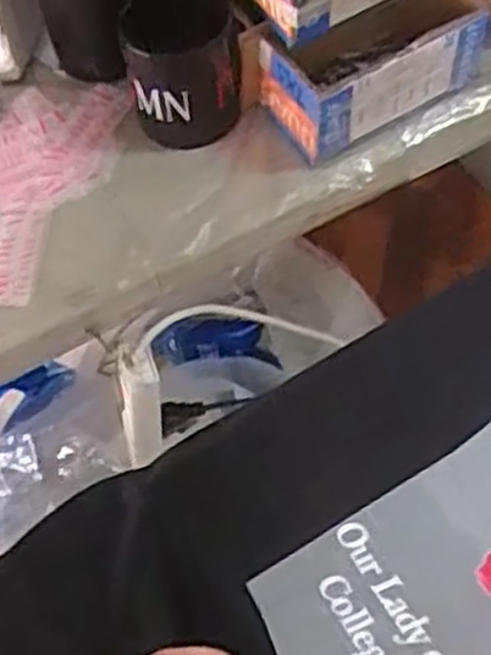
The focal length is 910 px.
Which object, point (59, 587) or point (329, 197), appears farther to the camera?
point (329, 197)

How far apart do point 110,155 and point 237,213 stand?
115 mm

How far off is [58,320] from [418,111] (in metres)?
0.312

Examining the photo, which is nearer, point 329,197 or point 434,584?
point 434,584

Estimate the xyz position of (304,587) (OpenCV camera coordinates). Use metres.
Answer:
(0.026, 0.112, 0.401)

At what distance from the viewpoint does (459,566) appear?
1.311ft

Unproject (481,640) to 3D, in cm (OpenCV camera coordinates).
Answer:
(9.9, 13.1, 38.4)

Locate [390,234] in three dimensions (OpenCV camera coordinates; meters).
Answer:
(0.238, -0.154, 1.481)

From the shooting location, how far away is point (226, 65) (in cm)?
65.6

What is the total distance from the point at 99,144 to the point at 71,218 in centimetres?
7.0

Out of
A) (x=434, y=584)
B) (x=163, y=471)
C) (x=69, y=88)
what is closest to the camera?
(x=434, y=584)

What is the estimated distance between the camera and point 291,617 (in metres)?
0.396

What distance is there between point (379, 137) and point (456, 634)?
407 millimetres

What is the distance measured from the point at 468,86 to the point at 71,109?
1.038 ft

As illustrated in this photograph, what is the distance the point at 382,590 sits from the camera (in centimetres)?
39.7

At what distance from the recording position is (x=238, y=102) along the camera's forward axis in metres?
0.691

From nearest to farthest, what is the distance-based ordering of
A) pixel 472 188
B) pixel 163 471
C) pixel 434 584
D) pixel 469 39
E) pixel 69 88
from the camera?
1. pixel 434 584
2. pixel 163 471
3. pixel 469 39
4. pixel 69 88
5. pixel 472 188

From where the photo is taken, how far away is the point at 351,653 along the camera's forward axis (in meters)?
0.386

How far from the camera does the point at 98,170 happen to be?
2.257 feet

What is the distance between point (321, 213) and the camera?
677mm

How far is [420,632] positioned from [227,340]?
50.6 centimetres

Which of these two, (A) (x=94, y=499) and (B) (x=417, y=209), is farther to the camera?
(B) (x=417, y=209)

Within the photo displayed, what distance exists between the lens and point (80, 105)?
2.363ft
